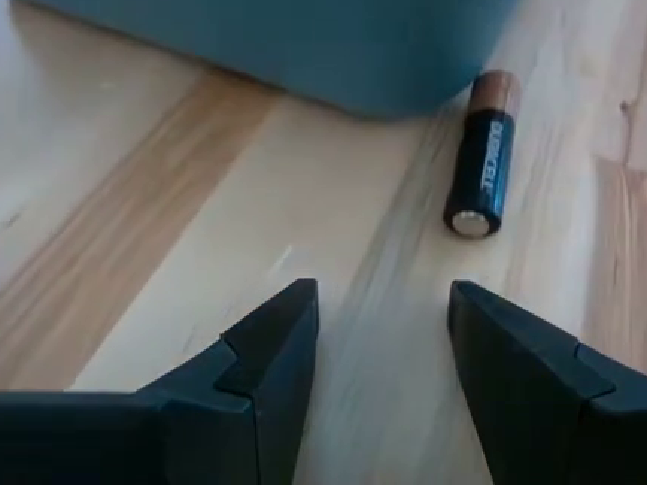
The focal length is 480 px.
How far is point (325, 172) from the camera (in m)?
0.130
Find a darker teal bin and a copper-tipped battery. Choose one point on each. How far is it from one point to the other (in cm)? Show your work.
Darker teal bin: pixel (363, 27), depth: about 10.7 cm
Copper-tipped battery: pixel (482, 164), depth: about 12.0 cm
Offset in the image plane: about 4.2 cm
Depth offset = 12.0 - 10.7 = 1.3 cm
Distance = sqrt(offset in the image plane^2 + depth offset^2) = sqrt(4.2^2 + 1.3^2) = 4.4 cm
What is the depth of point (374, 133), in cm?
13.8
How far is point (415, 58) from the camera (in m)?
0.112
